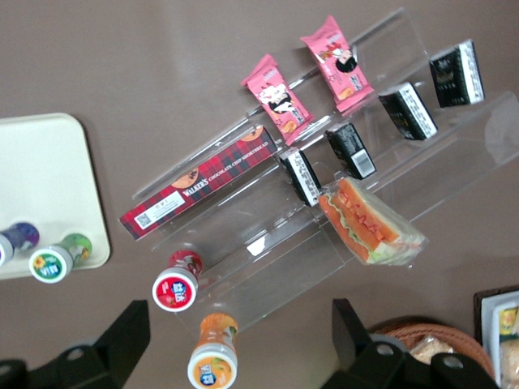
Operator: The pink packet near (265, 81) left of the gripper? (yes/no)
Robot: No.
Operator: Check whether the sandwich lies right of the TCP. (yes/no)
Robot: Yes.
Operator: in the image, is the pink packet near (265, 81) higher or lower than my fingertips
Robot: Higher.
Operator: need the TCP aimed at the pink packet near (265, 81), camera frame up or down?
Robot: Up.
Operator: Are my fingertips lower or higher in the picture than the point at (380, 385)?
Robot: Higher.
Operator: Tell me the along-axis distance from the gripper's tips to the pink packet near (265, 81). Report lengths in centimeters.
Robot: 31.7 cm.
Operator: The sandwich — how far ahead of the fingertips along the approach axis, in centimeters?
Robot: 14.8 cm.
